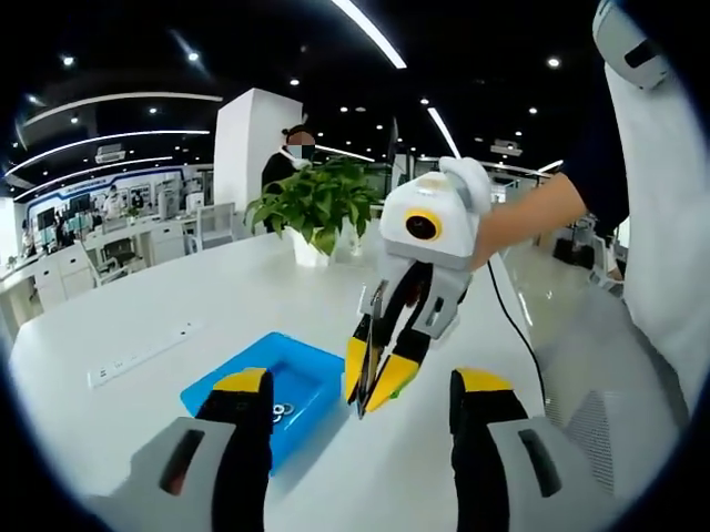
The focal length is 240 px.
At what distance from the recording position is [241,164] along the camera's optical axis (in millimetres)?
2686

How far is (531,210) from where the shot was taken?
0.20m

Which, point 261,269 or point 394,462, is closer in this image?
point 394,462

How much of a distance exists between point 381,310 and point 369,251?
748mm

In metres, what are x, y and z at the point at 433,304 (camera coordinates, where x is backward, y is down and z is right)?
(-0.170, 0.028, 0.056)

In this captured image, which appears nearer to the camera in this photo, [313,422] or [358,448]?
[358,448]

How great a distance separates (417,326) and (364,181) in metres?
0.57

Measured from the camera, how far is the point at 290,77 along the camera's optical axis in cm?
247.1

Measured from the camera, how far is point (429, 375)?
0.30 m

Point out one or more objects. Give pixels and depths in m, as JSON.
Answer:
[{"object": "tweezers", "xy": [374, 334], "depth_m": 0.167}, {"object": "container", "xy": [316, 371], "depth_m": 0.279}, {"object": "plant", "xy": [316, 204], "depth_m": 0.584}]

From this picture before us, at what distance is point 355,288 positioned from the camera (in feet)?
1.89

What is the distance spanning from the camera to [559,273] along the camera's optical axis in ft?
10.28

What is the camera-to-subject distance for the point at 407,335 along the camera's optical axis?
161 millimetres

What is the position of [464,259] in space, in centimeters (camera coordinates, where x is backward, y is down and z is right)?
(-16.4, -0.5, 7.9)

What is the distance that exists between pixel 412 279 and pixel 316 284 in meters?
0.43

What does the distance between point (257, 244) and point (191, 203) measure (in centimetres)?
267.7

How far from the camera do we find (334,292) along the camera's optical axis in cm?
55.7

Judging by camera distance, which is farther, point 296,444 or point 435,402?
point 435,402
